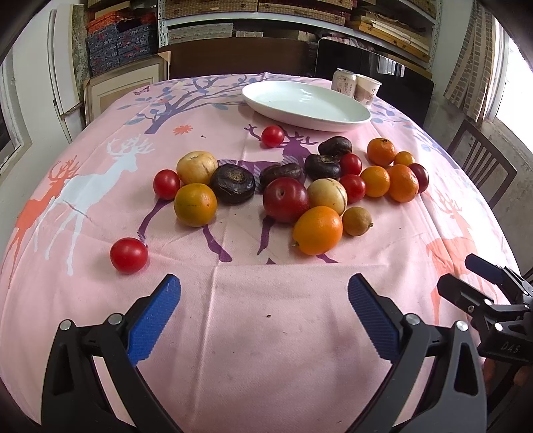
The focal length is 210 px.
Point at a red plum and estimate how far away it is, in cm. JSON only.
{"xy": [285, 199], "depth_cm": 16.1}
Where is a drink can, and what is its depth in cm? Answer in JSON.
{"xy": [343, 82], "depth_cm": 40.4}
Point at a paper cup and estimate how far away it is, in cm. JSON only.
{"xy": [367, 89], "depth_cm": 40.6}
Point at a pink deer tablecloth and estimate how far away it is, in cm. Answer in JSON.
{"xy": [266, 316], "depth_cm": 12.9}
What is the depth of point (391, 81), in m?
0.980
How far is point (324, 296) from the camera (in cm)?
13.8
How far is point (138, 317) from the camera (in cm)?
6.6
